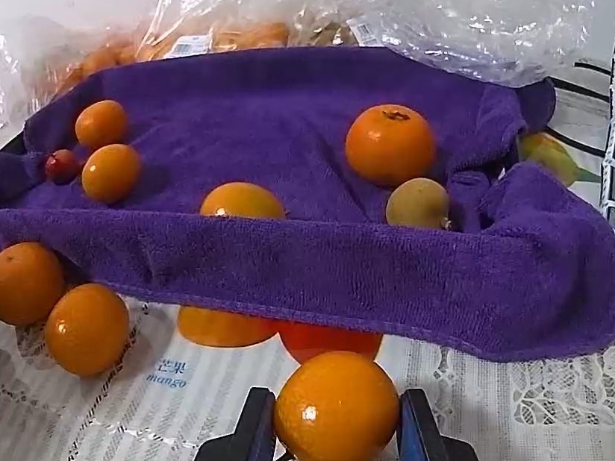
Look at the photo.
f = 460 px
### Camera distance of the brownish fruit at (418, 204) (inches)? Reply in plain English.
The camera is separated from the brownish fruit at (418, 204) by 7.0 inches.

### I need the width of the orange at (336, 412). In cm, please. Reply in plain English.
For the orange at (336, 412), the width is 3.1 centimeters.

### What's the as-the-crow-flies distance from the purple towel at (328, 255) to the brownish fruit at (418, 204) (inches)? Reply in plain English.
The distance from the purple towel at (328, 255) to the brownish fruit at (418, 204) is 1.9 inches.

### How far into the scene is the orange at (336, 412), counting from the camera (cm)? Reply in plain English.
In this image, the depth of the orange at (336, 412) is roughly 10.4 centimeters.

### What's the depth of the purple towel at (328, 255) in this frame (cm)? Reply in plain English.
The estimated depth of the purple towel at (328, 255) from the camera is 15.3 centimeters.

